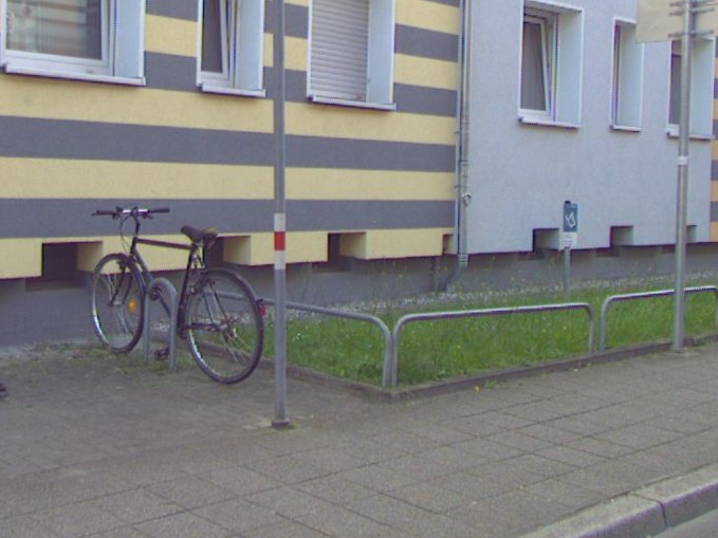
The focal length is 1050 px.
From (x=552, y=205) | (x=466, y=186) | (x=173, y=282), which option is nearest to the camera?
(x=173, y=282)

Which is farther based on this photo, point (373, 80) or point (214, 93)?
point (373, 80)

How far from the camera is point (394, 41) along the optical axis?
10323 millimetres

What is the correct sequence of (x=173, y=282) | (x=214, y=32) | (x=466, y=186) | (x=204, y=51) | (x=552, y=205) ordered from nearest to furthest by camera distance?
(x=173, y=282) → (x=204, y=51) → (x=214, y=32) → (x=466, y=186) → (x=552, y=205)

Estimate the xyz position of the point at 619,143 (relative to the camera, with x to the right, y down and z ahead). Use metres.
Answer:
(3.12, -1.52, 13.66)

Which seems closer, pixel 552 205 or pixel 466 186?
pixel 466 186

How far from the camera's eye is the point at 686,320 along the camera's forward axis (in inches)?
399

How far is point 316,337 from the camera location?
7.73 meters

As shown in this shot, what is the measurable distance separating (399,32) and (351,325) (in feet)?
11.7

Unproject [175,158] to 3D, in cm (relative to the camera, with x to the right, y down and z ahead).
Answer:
(-146, -84, 820)

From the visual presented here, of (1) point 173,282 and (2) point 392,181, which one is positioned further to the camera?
(2) point 392,181

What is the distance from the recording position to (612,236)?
13.6 metres

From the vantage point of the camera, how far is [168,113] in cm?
814

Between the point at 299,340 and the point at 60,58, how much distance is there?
2723 mm

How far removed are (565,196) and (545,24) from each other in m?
2.02

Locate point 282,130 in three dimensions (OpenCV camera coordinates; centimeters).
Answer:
(-68, -116, 919)

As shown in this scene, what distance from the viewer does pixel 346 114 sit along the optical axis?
32.4 ft

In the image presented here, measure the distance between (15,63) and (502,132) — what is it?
6.29 meters

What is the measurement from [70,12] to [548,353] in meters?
4.39

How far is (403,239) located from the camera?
10.7 m

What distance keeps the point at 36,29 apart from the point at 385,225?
13.6 ft

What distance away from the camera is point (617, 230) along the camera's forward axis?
14.3 m

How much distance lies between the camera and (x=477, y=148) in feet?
37.9
